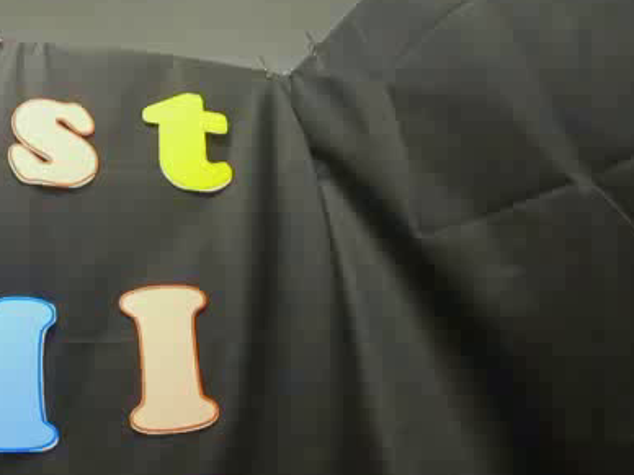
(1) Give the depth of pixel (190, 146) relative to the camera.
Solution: 1202 millimetres
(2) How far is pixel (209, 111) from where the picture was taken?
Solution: 1293 millimetres
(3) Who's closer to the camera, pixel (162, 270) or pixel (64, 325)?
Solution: pixel (64, 325)
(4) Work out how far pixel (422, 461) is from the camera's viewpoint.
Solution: 838 millimetres
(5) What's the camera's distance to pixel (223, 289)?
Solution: 1078 millimetres
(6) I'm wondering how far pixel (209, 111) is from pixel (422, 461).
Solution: 1011 millimetres
